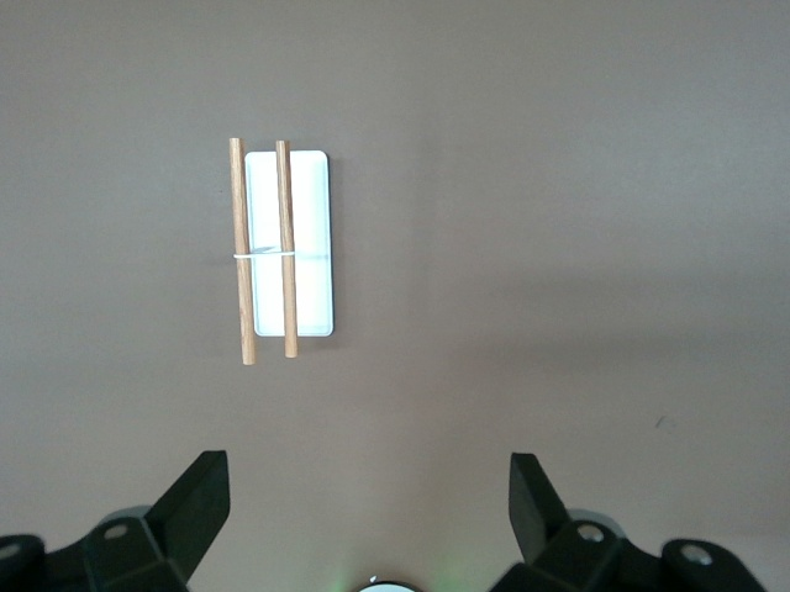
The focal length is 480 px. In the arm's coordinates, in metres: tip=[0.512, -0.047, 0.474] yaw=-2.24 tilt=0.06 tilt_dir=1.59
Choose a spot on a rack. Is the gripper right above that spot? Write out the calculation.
Rack: pixel (286, 247)
Going straight down, the gripper lands at: (406, 303)
Offset right in the picture ≈ -0.136 m
Offset up in the picture ≈ 0.079 m
Picture right, in the arm's axes = (cos(yaw), sin(yaw)) = (cos(-2.24), sin(-2.24)) = (-0.620, -0.784)
Picture up, in the arm's axes = (-sin(yaw), cos(yaw)) = (0.784, -0.620)
Move = offset right * picture right + offset up * picture up = -0.136 * (-0.620, -0.784) + 0.079 * (0.784, -0.620) = (0.146, 0.058) m
New position = tip + move = (0.512, -0.047) + (0.146, 0.058) = (0.658, 0.011) m
Length of the move = sqrt(0.146^2 + 0.058^2) = 0.157 m
Lined up (within 0.02 m)? 0.157 >= 0.02, so no
